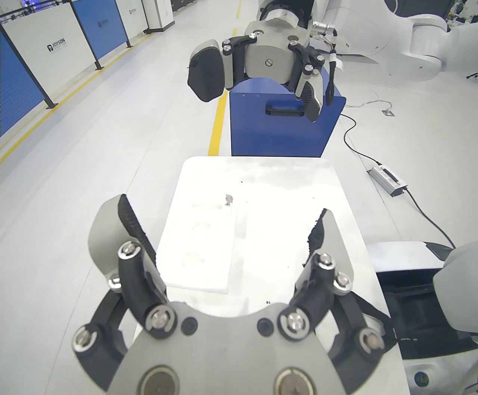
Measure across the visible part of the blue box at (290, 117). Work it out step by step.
Physical size ≈ 40.5 cm
Endpoints: (230, 116), (338, 119)
Size in the image = √((338 - 230)² + (119 - 116)²) = 108 px
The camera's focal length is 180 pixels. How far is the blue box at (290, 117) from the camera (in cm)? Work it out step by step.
Distance from the camera = focal length × physical size / size in the image = 180 × 40.5 / 108 = 67.5 cm
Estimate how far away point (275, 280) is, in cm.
45.8
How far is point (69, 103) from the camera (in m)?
2.446
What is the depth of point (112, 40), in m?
3.465
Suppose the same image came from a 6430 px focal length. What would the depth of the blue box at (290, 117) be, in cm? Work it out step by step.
Distance from the camera = focal length × physical size / size in the image = 6430 × 40.5 / 108 = 2411.2 cm
